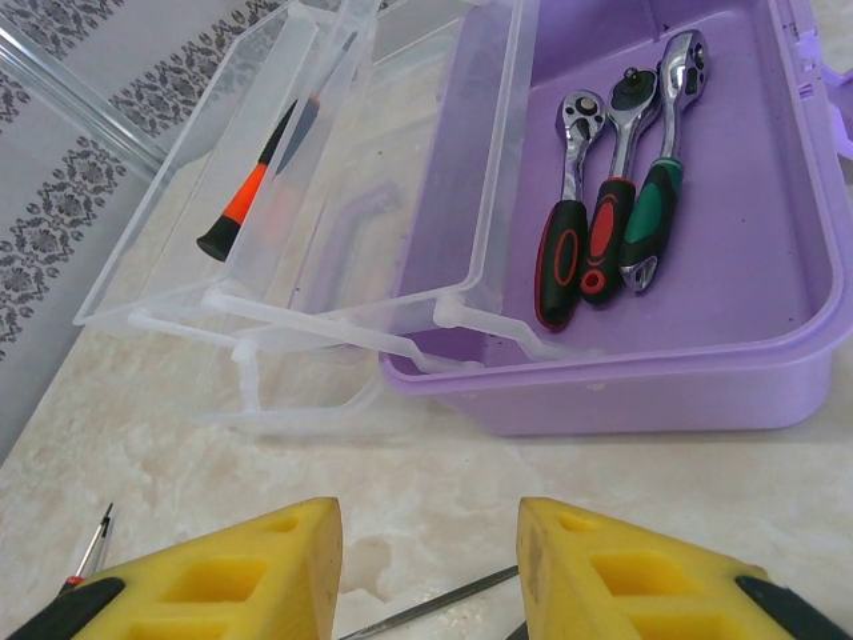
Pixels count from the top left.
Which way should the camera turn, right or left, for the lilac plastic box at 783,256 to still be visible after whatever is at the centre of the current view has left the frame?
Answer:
right
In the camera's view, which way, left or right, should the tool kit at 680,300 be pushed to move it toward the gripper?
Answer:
left
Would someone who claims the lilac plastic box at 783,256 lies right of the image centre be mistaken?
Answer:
no
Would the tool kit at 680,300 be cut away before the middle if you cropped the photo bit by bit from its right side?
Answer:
yes
